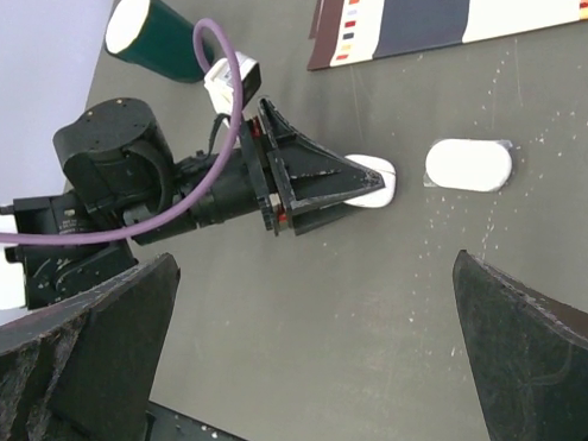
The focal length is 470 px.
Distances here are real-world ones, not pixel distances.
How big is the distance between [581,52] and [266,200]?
26.6cm

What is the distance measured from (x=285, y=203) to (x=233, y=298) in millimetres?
191

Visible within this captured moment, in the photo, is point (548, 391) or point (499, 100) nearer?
point (548, 391)

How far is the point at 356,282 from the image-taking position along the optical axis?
1.362 feet

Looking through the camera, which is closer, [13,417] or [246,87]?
[13,417]

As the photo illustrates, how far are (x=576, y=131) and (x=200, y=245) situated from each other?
40.3 cm

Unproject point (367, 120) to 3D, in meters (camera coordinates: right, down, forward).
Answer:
(0.072, -0.097, 0.446)

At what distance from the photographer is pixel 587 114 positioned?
0.324 meters

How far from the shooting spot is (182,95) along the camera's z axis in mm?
648

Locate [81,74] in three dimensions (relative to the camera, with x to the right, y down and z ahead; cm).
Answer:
(-38.7, -26.7, 86.0)

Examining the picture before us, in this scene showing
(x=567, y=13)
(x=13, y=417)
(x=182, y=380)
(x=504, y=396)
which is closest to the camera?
(x=13, y=417)

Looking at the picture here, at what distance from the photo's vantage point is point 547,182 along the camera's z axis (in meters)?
0.332

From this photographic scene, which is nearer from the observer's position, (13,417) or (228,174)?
(13,417)

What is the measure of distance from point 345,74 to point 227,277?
0.823ft

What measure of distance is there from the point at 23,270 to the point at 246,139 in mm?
184

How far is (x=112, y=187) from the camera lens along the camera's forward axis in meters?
0.336

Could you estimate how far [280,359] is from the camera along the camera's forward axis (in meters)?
0.449

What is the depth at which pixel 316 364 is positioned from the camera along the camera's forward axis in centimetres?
42.4

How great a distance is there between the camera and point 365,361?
1.292 feet

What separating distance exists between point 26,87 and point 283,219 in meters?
0.646

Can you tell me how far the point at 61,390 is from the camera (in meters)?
0.087

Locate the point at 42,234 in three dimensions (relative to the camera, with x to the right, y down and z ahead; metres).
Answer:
(-0.183, 0.010, 0.351)

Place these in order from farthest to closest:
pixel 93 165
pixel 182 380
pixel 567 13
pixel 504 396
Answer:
pixel 182 380 → pixel 567 13 → pixel 93 165 → pixel 504 396
